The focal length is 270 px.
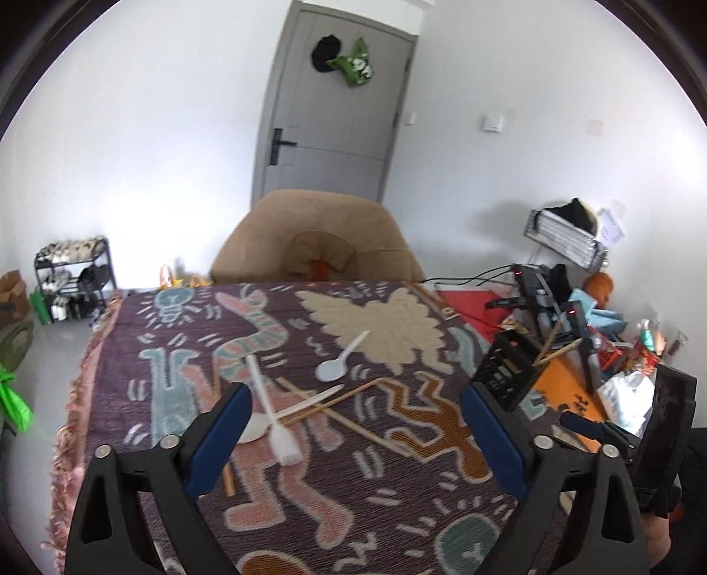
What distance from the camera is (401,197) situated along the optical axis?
5.203 feet

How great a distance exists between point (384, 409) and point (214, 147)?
161.4 cm

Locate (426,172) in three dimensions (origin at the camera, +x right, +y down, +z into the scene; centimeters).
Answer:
(39.4, -75.0, 134.5)

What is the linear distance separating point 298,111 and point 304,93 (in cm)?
12.7

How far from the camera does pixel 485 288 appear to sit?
791 mm

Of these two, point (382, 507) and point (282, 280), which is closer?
point (382, 507)

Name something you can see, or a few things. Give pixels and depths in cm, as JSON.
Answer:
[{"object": "pale spoon", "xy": [256, 427], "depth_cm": 26.4}, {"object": "black holder", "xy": [507, 376], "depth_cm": 29.2}, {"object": "patterned blanket", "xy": [397, 464], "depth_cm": 26.6}, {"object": "bluish spoon", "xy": [340, 361], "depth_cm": 38.0}]

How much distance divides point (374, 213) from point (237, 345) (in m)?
0.538

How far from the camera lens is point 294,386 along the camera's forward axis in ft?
1.100

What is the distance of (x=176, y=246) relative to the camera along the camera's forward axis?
4.707ft

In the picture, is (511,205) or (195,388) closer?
(195,388)

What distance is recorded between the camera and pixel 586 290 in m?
0.574

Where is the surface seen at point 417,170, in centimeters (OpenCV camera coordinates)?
(35.9, -79.9, 141.5)

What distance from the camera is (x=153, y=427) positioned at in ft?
0.737

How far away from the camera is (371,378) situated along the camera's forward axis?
37.6cm

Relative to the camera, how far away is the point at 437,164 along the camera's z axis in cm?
125.7

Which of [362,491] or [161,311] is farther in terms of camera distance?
[161,311]

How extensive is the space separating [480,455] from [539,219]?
71.3 cm
